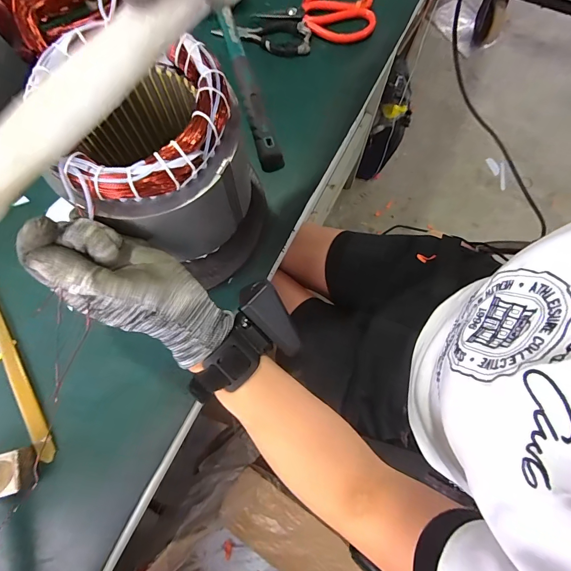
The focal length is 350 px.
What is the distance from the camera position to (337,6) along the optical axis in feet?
1.535

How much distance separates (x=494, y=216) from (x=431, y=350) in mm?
985

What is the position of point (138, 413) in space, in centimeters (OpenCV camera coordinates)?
(-16.0, 14.0, 38.1)

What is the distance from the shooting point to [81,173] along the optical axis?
0.230 metres

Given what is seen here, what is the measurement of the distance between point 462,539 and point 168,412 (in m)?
0.297

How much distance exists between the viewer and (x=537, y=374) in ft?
0.653

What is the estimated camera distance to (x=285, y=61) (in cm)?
45.3

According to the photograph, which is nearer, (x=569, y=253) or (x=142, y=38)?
(x=142, y=38)

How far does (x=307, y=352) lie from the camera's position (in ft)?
1.618

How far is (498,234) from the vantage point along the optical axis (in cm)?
114.4

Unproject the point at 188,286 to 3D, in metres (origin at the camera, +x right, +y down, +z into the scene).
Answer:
(-0.076, 0.001, 0.273)

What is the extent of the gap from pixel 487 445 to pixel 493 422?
0.050 ft

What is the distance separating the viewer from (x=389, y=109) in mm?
900

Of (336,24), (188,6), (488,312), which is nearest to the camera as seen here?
(188,6)

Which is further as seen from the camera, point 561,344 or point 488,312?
point 488,312

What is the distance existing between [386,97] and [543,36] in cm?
99.7

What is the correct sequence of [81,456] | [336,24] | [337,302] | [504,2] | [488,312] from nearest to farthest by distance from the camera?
[488,312]
[81,456]
[336,24]
[337,302]
[504,2]

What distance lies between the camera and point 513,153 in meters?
1.214

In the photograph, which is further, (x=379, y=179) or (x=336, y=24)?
(x=379, y=179)

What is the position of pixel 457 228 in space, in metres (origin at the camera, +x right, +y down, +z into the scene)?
(0.571, -0.190, 1.156)

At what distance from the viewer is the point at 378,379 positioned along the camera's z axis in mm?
459

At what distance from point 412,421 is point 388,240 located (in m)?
0.303

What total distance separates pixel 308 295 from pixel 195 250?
297 millimetres
